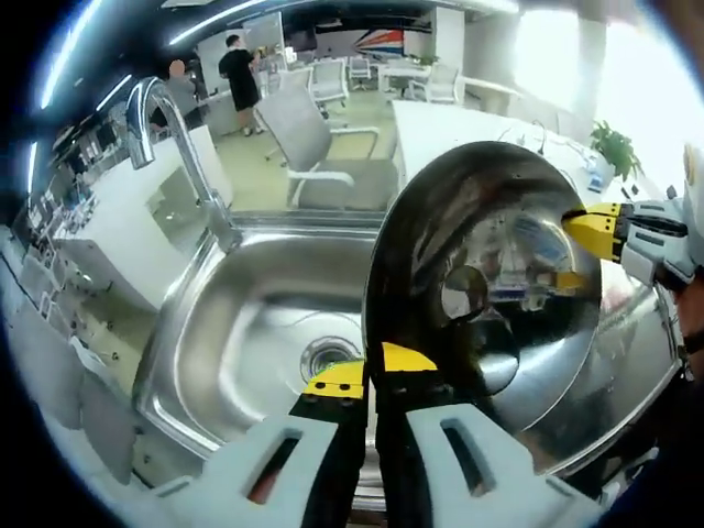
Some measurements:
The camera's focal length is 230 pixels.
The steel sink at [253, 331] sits 15 inches from the camera.
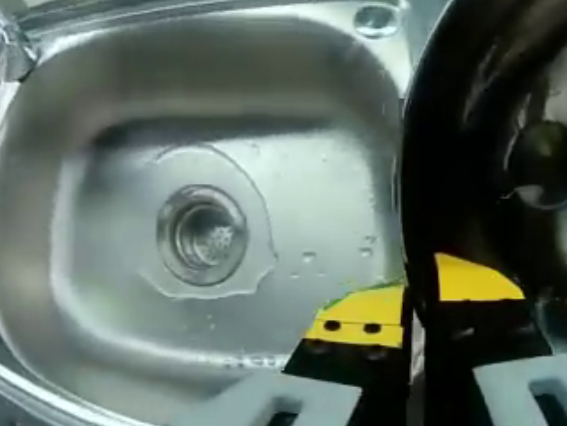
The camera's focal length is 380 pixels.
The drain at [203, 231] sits 17 inches from the camera.
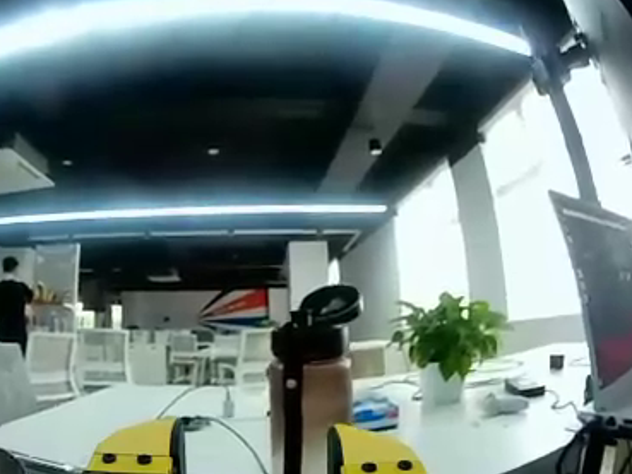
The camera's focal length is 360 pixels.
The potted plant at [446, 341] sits 37 inches from the camera.
